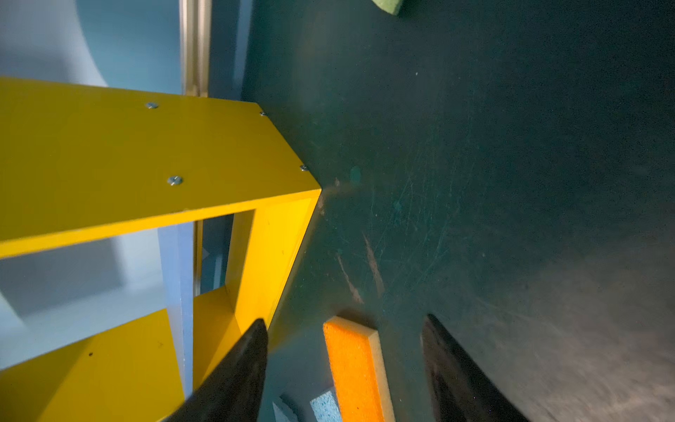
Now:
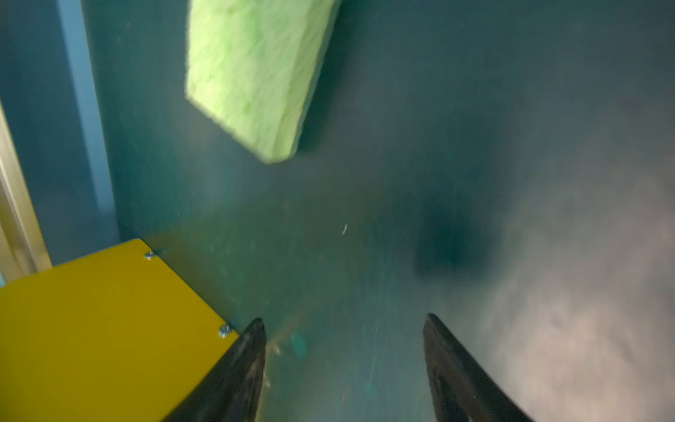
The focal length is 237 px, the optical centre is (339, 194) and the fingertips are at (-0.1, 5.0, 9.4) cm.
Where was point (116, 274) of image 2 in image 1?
[243, 116]
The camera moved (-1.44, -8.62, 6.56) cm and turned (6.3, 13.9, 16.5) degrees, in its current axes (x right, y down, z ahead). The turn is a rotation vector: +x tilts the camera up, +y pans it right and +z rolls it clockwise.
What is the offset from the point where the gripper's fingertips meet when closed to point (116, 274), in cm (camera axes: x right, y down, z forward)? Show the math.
In image 1: (243, 116)
Lens distortion: small, but non-square pixels can throw off triangulation
Estimated depth ~ 22.3 cm
Right of the camera ~ -21.0 cm
Down from the camera ~ 7.1 cm
Offset = (right, down, depth) - fingertips = (-21.0, 7.1, 22.3) - (-0.1, 5.0, 9.4) = (-20.9, 2.1, 12.9) cm
Is that point where the fingertips would close? no
